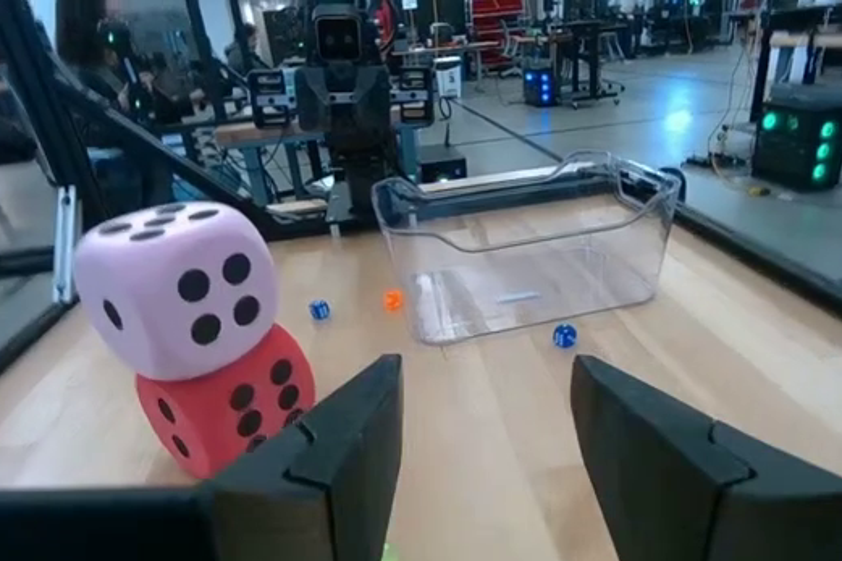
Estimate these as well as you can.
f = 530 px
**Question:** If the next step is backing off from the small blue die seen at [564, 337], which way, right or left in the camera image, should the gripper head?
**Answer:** left

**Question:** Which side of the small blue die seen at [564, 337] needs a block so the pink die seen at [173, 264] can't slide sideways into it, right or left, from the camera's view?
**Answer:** left

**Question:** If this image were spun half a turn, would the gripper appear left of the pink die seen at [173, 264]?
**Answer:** yes

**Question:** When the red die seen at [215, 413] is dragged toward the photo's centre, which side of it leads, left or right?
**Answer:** right

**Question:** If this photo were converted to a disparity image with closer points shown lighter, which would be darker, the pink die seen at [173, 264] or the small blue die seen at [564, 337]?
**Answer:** the small blue die

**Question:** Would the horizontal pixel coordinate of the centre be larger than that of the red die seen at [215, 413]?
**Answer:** yes

